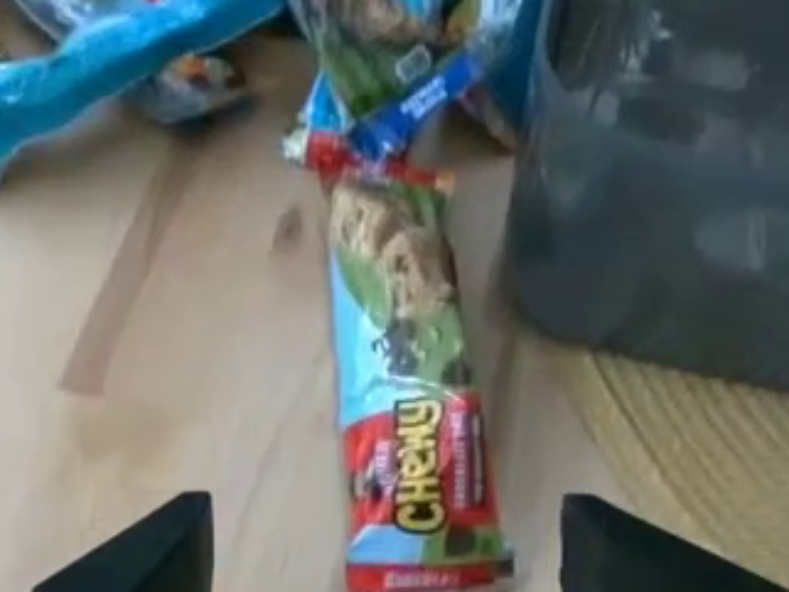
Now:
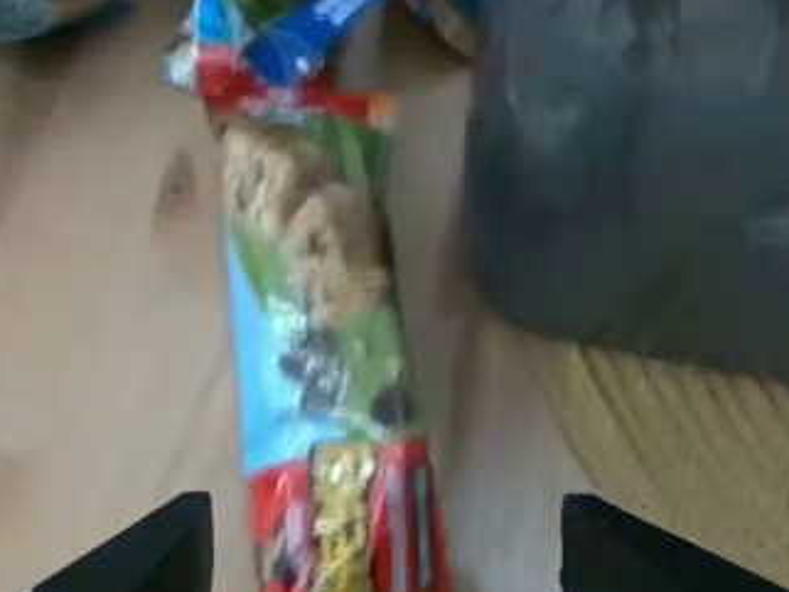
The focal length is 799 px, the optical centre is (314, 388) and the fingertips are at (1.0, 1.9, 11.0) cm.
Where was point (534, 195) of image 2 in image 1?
[560, 237]
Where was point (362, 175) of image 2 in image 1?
[434, 222]
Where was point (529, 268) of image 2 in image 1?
[557, 290]
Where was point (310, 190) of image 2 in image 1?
[397, 229]
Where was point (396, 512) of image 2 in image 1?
[458, 445]
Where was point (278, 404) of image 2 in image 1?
[370, 372]
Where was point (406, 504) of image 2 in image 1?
[466, 440]
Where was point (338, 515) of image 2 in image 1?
[415, 445]
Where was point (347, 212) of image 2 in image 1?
[423, 245]
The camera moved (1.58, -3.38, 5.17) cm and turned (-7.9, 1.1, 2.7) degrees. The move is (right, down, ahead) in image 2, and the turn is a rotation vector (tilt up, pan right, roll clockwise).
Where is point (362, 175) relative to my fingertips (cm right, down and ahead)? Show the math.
Same point in image 1: (434, 222)
Lens distortion: small
With the camera's turn undone = (434, 222) rotated by (7.9, -1.1, -2.7) degrees = (412, 98)
Parallax in y = 98 - 175 = -77 px
Pixels from centre = 98 - 388 = -290 px
Depth = (focal length × move down - pixels from centre × move ahead) / parallax = (799 × (-3.38) - (-290) × 5.17) / (-77) = (-2700.62 - (-1499.3)) / (-77) = -1201.32 / (-77) = 15.6 cm
Right of the camera = (x - centre x) × depth / focal length = (362 - 314) × 15.6 / 799 = 0.9 cm
Down from the camera = (y - centre y) × depth / focal length = (175 - 388) × 15.6 / 799 = -4.2 cm
From the fingertips = (right, down, depth) - fingertips = (0.9, -4.2, 15.6) - (1.0, 1.9, 11.0) = (-0.1, -6.1, 4.6) cm
Would closing now pinch that exact spot? no
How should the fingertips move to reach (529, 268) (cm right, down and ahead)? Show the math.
Same point in image 1: (557, 290)
Lens distortion: small
With the camera's turn undone = (557, 290) rotated by (7.9, -1.1, -2.7) degrees = (539, 165)
Parallax in y = 165 - 268 = -103 px
Pixels from centre = 165 - 388 = -223 px
Depth = (focal length × move down - pixels from centre × move ahead) / parallax = (799 × (-3.38) - (-223) × 5.17) / (-103) = (-2700.62 - (-1152.91)) / (-103) = -1547.71 / (-103) = 15.0 cm
Right of the camera = (x - centre x) × depth / focal length = (529 - 314) × 15.0 / 799 = 4.0 cm
Down from the camera = (y - centre y) × depth / focal length = (268 - 388) × 15.0 / 799 = -2.3 cm
From the fingertips = (right, down, depth) - fingertips = (4.0, -2.3, 15.0) - (1.0, 1.9, 11.0) = (3.0, -4.2, 4.0) cm
Would closing now pinch that exact spot? no
